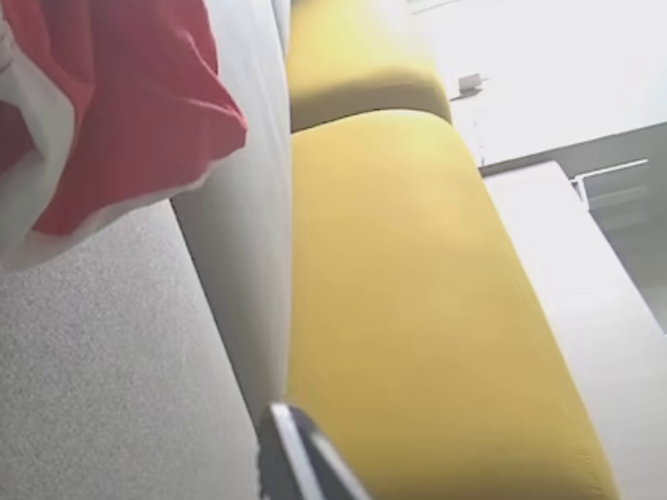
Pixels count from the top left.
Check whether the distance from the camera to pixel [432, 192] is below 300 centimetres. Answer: Yes.
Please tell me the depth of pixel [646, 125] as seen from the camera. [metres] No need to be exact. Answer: 2.03 metres.
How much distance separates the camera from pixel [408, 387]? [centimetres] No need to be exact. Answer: 96 centimetres.
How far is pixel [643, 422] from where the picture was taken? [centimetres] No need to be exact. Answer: 131 centimetres.
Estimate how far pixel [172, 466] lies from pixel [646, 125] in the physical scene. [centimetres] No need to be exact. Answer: 187 centimetres.
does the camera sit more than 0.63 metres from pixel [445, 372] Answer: Yes.
